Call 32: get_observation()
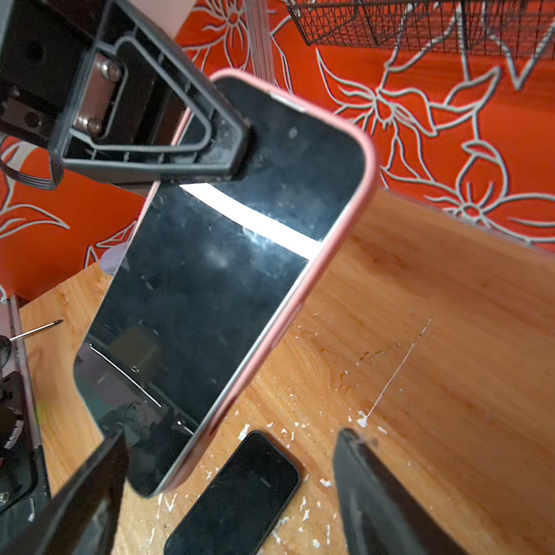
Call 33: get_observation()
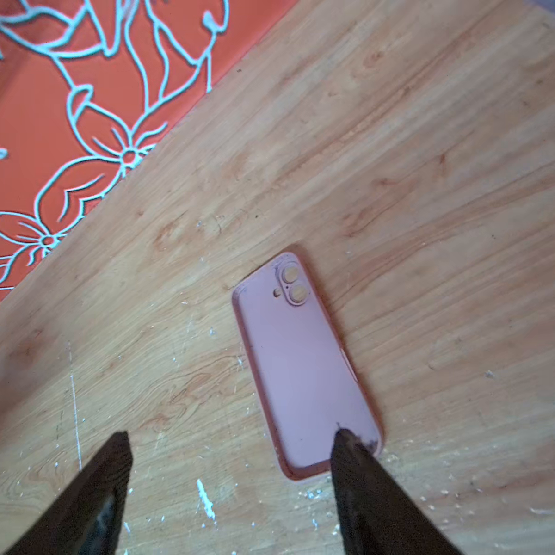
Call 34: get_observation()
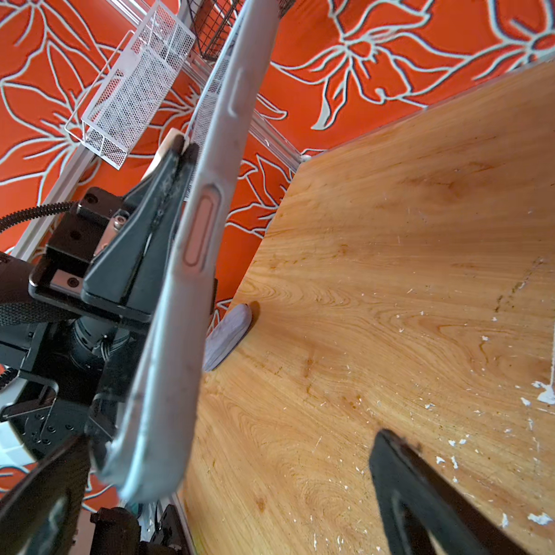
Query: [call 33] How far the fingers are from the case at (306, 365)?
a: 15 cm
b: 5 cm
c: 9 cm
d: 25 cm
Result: a
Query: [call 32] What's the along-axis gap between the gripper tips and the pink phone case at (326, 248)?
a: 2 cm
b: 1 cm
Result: a
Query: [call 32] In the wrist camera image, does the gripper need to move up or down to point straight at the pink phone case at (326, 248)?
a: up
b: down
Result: a
